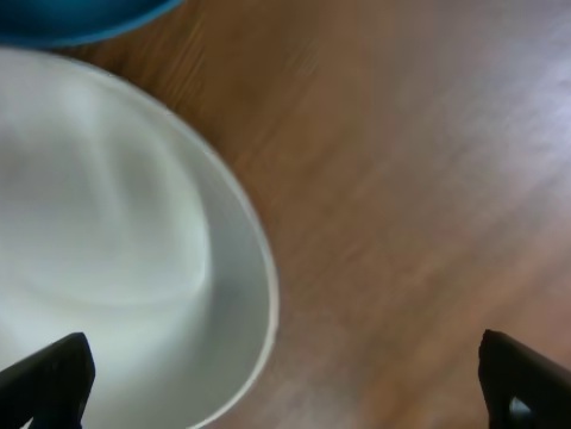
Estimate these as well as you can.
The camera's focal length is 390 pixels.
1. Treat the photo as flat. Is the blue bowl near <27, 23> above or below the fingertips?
above
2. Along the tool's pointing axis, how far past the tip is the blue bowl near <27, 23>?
roughly 0.089 m
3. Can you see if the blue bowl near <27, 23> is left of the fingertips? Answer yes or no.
yes
